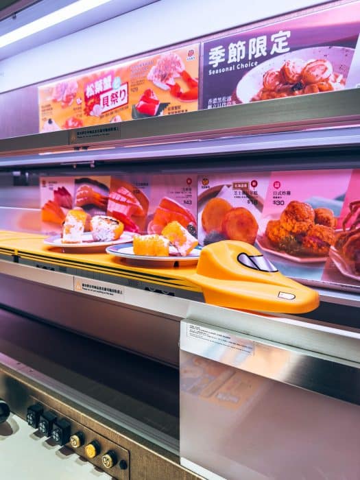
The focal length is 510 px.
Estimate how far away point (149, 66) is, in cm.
100.5
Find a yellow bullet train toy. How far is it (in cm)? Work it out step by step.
Location: (248, 281)
Opposite edges: (199, 262), (317, 306)
Size in the image = sqrt((317 - 199)**2 + (306 - 262)**2) = 126 px
Actual size ~ 17.2 cm
Distance = focal length * actual size / size in the image = 510 * 17.2 / 126 = 69.6 cm
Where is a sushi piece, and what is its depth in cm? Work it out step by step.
Location: (151, 245)
Opposite edges: (132, 243), (169, 247)
Size in the image = sqrt((169 - 132)**2 + (247 - 243)**2) = 37 px
Actual size ~ 5.8 cm
Distance = focal length * actual size / size in the image = 510 * 5.8 / 37 = 79.9 cm
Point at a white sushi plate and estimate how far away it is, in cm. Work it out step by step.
Location: (86, 241)
Opposite edges: (44, 243), (132, 239)
Size in the image = sqrt((132 - 44)**2 + (243 - 239)**2) = 88 px
Actual size ~ 16.4 cm
Distance = focal length * actual size / size in the image = 510 * 16.4 / 88 = 95.0 cm
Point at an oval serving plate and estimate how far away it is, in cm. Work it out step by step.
Location: (153, 260)
Opposite edges: (106, 252), (197, 261)
Size in the image = sqrt((197 - 106)**2 + (261 - 252)**2) = 91 px
Actual size ~ 14.4 cm
Distance = focal length * actual size / size in the image = 510 * 14.4 / 91 = 80.7 cm
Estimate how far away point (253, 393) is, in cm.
66.0
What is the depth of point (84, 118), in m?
1.129
